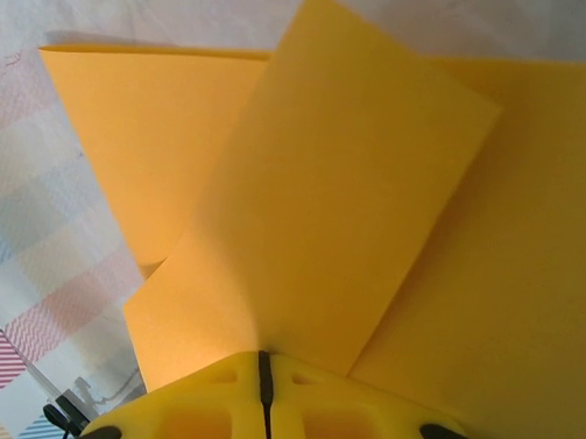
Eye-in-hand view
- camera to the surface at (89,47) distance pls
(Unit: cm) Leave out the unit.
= 7.1
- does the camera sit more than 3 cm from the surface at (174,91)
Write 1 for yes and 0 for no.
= 1
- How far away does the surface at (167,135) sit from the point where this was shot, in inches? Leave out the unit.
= 2.7
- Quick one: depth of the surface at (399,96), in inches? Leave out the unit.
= 1.6
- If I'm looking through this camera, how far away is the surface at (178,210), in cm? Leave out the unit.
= 7.7
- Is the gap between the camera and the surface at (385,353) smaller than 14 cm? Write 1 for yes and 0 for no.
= 1
